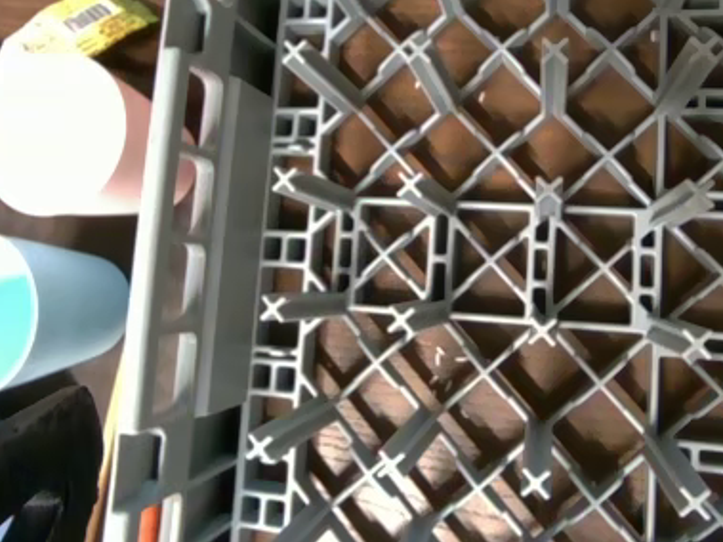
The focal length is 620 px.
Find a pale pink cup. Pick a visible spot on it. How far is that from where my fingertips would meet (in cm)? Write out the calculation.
Where the fingertips would meet: pixel (423, 438), depth: about 9.5 cm
Pale pink cup: pixel (63, 117), depth: about 28.4 cm
Forward = object depth - fingertip depth = 28.4 - 9.5 = 18.9 cm
Right of the fingertips: about -16.6 cm
Down from the fingertips: about -7.8 cm
Distance = sqrt(forward^2 + right^2 + down^2) = sqrt(18.9^2 + (-16.6)^2 + (-7.8)^2) = 26.3 cm
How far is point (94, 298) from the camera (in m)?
0.320
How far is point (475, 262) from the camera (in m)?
0.314
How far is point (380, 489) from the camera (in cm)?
29.3
